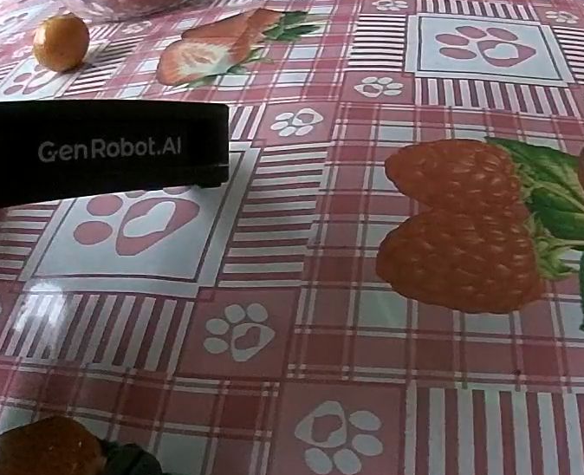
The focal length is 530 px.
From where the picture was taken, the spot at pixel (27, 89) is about 28.6 cm away.
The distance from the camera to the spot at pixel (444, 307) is 13.7 cm.
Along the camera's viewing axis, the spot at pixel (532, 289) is 13.6 cm out.
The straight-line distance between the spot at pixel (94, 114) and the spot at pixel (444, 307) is 10.1 cm.
